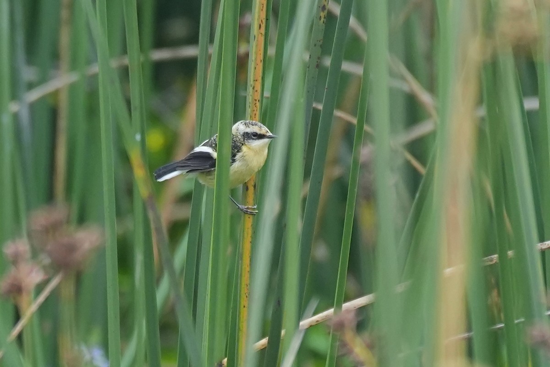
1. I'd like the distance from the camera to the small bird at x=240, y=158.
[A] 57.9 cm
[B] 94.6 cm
[B]
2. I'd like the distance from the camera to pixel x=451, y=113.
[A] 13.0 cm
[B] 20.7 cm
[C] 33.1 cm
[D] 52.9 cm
[D]
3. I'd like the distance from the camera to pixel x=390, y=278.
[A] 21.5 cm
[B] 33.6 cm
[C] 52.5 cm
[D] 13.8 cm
[C]
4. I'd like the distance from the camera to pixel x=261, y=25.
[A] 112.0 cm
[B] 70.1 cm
[B]
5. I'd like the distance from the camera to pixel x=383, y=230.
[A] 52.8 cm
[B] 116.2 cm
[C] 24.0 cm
[A]
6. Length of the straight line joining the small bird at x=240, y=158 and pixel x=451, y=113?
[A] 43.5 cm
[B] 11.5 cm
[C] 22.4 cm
[A]
